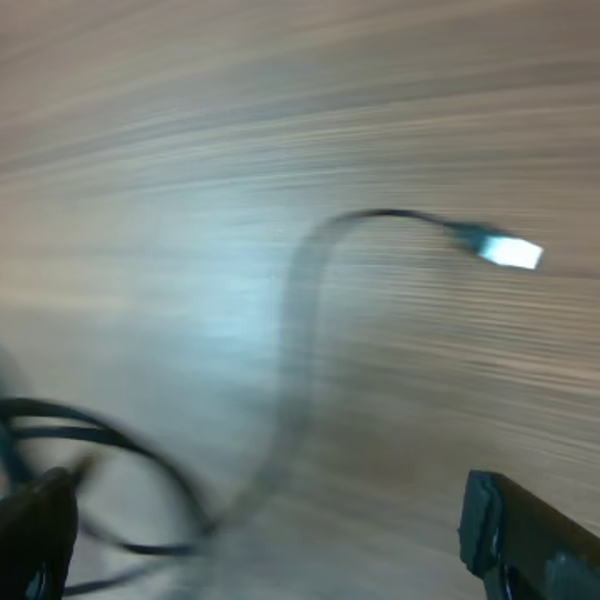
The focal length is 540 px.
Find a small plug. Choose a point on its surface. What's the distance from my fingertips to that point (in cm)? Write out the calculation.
Where the fingertips would meet: pixel (276, 497), depth ≈ 9.5 cm
Small plug: pixel (507, 250), depth ≈ 26.4 cm
Ahead = object depth − fingertip depth = 26.4 − 9.5 = 16.9 cm
Right of the fingertips ≈ 11.3 cm
Down from the fingertips ≈ -5.8 cm
Distance = √(ahead² + right² + down²) = √(16.9² + 11.3² + (-5.8)²) = 21.1 cm
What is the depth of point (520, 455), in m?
0.24
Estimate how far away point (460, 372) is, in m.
0.26
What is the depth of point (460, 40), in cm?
30.7
